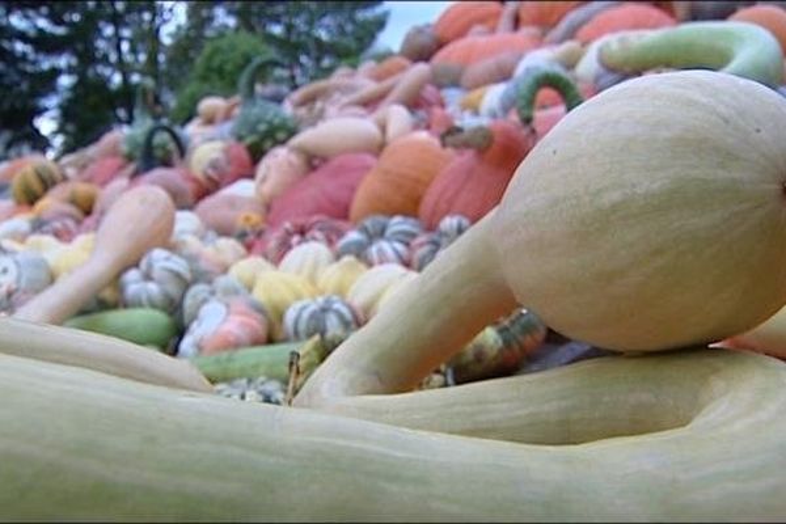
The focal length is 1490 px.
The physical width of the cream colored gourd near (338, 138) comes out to 0.4 feet.
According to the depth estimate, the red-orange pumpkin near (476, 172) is 10.8 feet from the camera.
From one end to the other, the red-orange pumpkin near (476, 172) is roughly 1.0 feet.
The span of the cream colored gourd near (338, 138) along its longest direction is 0.9 feet.
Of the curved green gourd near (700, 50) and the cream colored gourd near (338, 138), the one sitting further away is the cream colored gourd.
